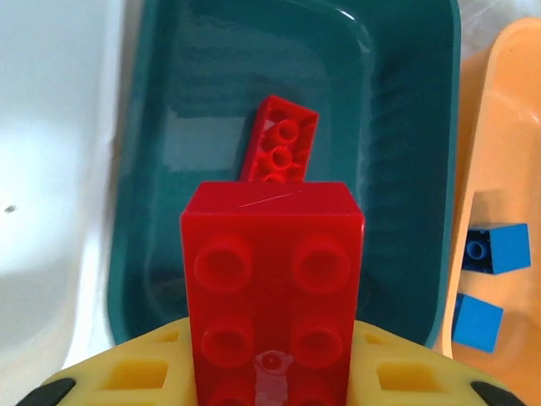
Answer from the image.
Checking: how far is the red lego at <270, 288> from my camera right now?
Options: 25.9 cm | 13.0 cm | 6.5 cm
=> 6.5 cm
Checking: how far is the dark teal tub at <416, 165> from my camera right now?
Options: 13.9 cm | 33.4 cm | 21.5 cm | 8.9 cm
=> 21.5 cm
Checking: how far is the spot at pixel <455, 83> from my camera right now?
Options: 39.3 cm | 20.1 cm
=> 20.1 cm
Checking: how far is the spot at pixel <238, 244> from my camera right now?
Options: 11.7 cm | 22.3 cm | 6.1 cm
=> 6.1 cm
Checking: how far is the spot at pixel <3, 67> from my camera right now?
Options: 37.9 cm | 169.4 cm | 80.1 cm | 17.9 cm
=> 17.9 cm
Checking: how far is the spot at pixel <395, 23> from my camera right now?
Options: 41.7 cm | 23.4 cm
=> 23.4 cm
